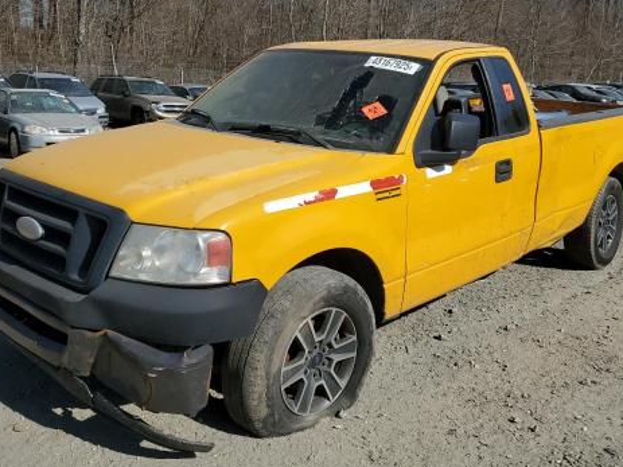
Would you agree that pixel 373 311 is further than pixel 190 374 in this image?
Yes

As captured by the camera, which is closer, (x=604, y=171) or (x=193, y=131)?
(x=193, y=131)

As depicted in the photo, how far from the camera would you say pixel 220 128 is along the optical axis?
4265mm

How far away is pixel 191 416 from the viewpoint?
3411mm

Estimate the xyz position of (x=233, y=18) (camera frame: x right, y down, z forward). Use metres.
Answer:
(-4.54, -12.52, 40.90)

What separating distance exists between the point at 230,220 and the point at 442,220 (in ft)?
5.24

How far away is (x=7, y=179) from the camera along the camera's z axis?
12.1 ft

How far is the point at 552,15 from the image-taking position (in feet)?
168

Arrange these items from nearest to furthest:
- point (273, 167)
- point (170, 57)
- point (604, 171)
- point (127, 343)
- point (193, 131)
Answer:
point (127, 343) → point (273, 167) → point (193, 131) → point (604, 171) → point (170, 57)

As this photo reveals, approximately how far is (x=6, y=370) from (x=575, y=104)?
6178 millimetres

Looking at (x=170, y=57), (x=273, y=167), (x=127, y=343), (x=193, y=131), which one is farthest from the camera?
(x=170, y=57)

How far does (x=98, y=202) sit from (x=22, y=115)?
11801 mm

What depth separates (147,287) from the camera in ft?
9.69

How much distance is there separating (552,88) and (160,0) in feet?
67.4

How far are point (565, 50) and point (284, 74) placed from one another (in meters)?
52.7

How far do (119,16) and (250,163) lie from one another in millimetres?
33996

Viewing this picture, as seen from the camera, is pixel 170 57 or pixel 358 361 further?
pixel 170 57

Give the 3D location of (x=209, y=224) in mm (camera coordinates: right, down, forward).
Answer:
(-429, -40, 2982)

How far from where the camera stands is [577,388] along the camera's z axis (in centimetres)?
424

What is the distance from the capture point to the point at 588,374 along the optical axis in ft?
14.5

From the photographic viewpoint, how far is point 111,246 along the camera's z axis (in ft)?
9.87

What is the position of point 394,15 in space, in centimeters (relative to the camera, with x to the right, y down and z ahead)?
(470, -1229, 3960)

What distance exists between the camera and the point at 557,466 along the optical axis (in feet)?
11.3
